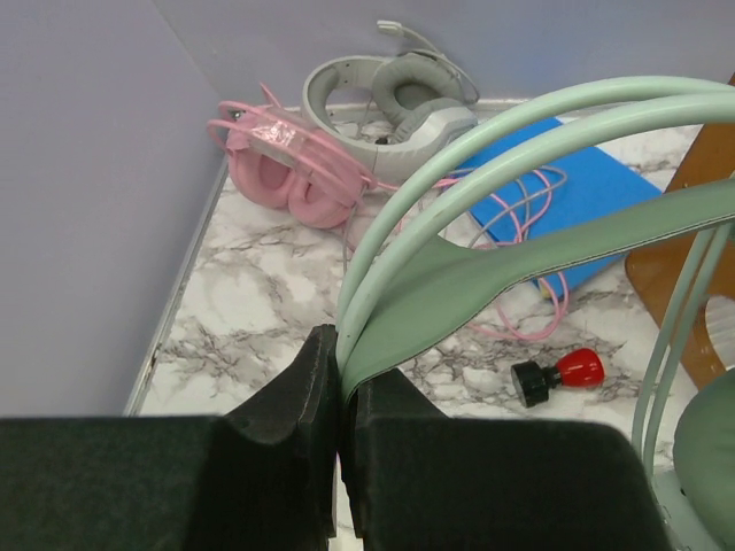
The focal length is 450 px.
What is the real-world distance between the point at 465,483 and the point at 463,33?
0.575 meters

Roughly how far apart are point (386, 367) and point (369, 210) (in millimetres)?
477

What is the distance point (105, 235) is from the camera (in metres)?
0.525

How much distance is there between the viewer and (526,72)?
543 mm

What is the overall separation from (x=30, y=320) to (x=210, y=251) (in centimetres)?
21.3

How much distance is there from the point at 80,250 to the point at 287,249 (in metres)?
0.230

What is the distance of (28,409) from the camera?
1.498 ft

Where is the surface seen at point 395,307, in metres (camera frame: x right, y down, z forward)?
(0.006, 0.006, 0.109)

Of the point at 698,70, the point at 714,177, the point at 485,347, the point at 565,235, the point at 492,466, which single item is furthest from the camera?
the point at 698,70

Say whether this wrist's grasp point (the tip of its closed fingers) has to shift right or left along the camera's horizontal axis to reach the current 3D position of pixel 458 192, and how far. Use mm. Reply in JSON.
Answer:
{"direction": "right", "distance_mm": 25}

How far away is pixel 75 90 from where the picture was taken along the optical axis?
47.6cm

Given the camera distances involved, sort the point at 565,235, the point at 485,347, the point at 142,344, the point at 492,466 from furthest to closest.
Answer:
the point at 142,344 > the point at 485,347 > the point at 565,235 > the point at 492,466

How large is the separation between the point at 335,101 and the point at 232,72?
16.2cm

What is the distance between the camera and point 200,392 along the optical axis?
518 mm

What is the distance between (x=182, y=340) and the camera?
55.3 cm

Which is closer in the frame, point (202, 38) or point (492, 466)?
point (492, 466)

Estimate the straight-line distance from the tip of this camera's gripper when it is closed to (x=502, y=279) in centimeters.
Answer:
6.4

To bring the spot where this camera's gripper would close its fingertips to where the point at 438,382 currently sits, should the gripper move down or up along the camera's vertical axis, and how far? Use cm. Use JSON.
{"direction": "down", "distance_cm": 8.5}

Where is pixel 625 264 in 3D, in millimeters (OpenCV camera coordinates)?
(258, -17, 454)

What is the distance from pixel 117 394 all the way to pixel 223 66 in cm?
47.1

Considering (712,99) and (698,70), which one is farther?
(698,70)

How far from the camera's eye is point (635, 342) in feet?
1.407

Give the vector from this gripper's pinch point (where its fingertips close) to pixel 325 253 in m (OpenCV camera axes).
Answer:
(-0.050, -0.053, 0.405)

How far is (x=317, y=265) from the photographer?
21.66 inches

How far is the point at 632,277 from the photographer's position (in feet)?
1.458

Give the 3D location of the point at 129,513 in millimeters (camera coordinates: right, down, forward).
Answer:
(-16, 15, 29)

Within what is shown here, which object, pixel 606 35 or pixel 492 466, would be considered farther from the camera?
pixel 606 35
